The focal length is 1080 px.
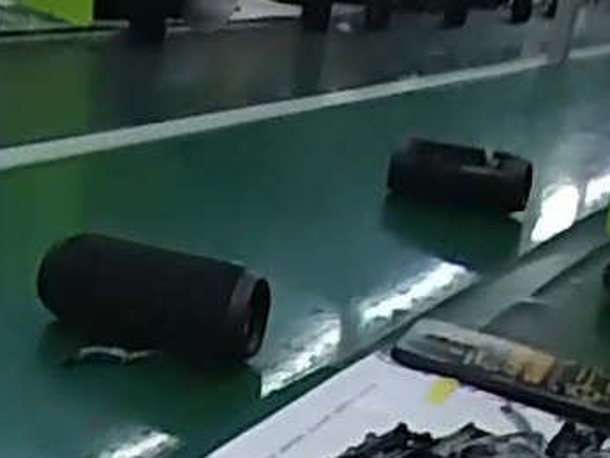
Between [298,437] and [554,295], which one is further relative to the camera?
[554,295]

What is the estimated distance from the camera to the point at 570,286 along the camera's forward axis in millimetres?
941

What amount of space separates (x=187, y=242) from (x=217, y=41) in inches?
31.87

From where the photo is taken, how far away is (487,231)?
3.786ft

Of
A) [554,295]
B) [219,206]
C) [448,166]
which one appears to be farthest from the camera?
[219,206]

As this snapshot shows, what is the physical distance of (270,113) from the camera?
1470 mm

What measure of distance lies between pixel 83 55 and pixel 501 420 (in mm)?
1287

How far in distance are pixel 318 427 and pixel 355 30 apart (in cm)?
173.6

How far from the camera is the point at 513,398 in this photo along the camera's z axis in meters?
0.70

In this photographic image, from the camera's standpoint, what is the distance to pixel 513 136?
6.352 feet

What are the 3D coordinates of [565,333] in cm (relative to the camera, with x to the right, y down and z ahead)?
(22.1, 8.9, 90.6)

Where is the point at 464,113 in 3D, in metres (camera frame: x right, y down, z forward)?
(0.267, -0.193, 1.799)

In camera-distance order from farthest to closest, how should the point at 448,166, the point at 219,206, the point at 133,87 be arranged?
the point at 133,87 > the point at 219,206 > the point at 448,166

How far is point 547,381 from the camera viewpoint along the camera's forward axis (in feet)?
2.36

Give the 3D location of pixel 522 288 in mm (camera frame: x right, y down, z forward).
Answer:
(187, 51, 918)

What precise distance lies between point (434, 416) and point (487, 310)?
0.736ft

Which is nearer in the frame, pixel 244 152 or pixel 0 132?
pixel 244 152

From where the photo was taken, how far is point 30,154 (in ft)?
3.65

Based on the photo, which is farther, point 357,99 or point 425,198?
point 357,99

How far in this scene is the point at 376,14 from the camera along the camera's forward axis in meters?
2.30

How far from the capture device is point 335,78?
2255 mm

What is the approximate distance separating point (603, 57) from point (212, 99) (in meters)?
0.91

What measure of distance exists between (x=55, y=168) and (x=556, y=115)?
1.08 meters
